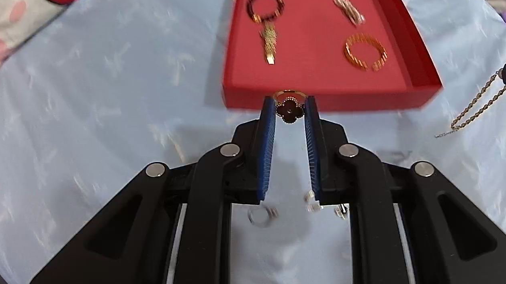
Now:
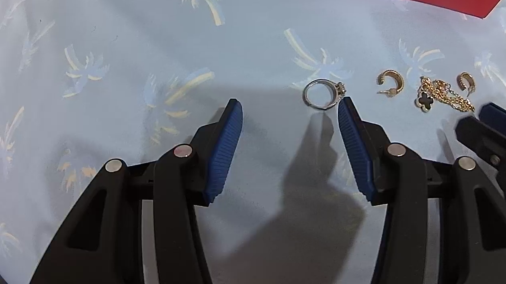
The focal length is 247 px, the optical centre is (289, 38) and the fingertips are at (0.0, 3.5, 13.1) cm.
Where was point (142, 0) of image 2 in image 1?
[122, 137]
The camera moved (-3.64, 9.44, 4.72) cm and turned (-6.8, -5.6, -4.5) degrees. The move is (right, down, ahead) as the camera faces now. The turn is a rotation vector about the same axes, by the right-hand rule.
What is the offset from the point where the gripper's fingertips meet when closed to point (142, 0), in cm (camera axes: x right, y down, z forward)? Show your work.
Same point in image 1: (122, 137)
Lens distortion: too large to triangulate
Depth ≈ 17.3 cm
Right of the camera ≈ -11.9 cm
Down from the camera ≈ -3.1 cm
From the fingertips = (right, down, depth) − fingertips = (-11.9, -3.1, 17.3) − (0.0, 3.5, 13.1) = (-11.9, -6.6, 4.2) cm
Would the fingertips close on that exact spot? no
